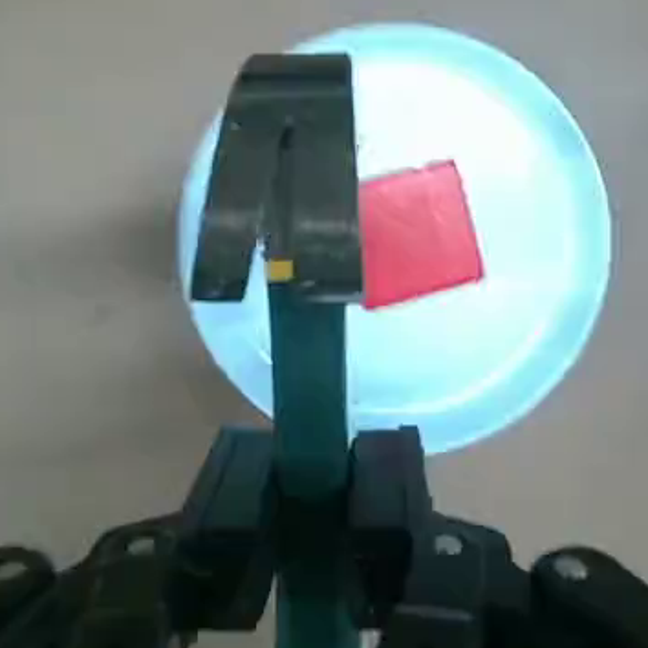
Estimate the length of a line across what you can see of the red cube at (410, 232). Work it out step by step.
Real span ≈ 4.7 cm
Opposite edges: (396, 175), (426, 296)
Span in pixels = √((426 − 396)² + (296 − 175)²) = 125 px
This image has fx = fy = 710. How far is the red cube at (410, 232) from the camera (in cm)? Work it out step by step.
Distance from the camera = focal length × real span / span in pixels = 710 × 4.7 / 125 = 26.7 cm
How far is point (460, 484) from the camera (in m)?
0.329
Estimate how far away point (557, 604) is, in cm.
9.4
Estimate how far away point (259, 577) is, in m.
0.110
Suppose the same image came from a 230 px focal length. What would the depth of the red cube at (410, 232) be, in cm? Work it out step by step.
Distance from the camera = focal length × real span / span in pixels = 230 × 4.7 / 125 = 8.6 cm
